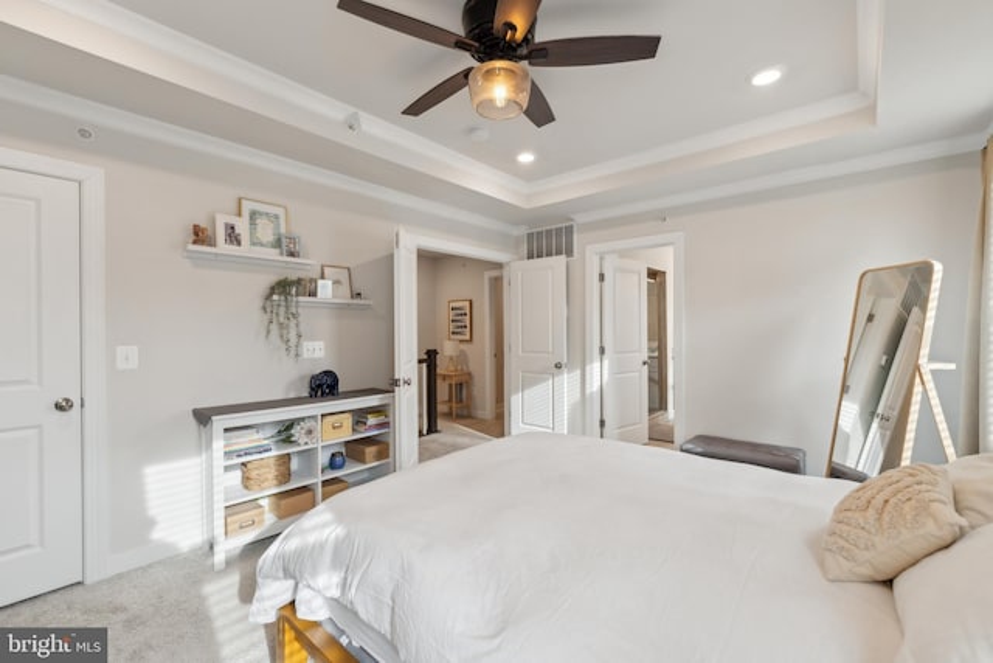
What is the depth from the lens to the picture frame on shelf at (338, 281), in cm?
334.2
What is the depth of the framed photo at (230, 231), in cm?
271.7
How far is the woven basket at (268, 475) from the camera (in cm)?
269.5
